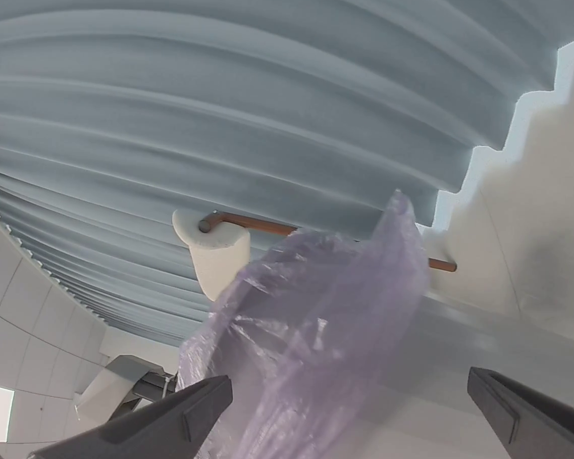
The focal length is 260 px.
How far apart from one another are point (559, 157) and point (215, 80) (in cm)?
86.7

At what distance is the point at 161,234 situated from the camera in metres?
1.235

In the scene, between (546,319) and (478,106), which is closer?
(546,319)

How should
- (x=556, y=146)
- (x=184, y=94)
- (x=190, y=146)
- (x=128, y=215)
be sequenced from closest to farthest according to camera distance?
(x=556, y=146) < (x=184, y=94) < (x=190, y=146) < (x=128, y=215)

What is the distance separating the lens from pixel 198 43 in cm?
63.4

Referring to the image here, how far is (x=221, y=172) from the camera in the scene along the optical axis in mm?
940

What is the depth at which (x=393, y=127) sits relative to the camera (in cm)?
66.2

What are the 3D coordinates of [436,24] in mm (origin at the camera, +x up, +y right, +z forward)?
(471, 299, 435)

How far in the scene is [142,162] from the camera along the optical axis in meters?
0.943

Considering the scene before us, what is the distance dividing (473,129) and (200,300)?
1896 mm

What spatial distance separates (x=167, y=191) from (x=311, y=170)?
0.622 metres

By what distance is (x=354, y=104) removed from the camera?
65.5 cm

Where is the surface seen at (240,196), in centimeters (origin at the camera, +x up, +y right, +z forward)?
(11.9, -17.0, 95.7)

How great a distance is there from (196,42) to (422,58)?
580 mm

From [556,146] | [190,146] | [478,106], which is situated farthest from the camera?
[190,146]

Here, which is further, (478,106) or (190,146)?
(190,146)

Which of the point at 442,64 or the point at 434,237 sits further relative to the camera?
the point at 434,237

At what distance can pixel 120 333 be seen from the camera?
379.2 centimetres

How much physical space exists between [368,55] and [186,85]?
0.469m

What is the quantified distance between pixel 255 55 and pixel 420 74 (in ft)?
1.366

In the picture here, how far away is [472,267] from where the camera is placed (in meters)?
0.596

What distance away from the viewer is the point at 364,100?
65.2 centimetres

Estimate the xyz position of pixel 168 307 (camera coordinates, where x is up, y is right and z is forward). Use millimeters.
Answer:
(-647, -1044, 2189)
